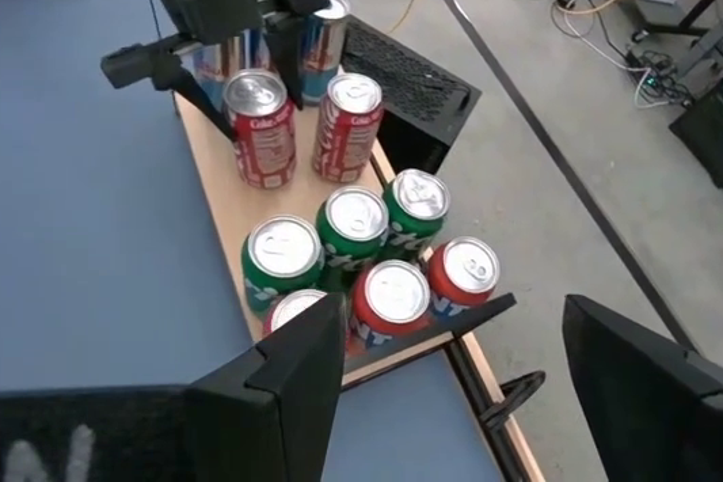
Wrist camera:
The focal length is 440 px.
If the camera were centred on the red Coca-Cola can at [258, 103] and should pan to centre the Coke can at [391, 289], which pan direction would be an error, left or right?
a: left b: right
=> a
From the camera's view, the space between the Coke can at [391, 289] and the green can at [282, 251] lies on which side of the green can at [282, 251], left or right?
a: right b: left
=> a
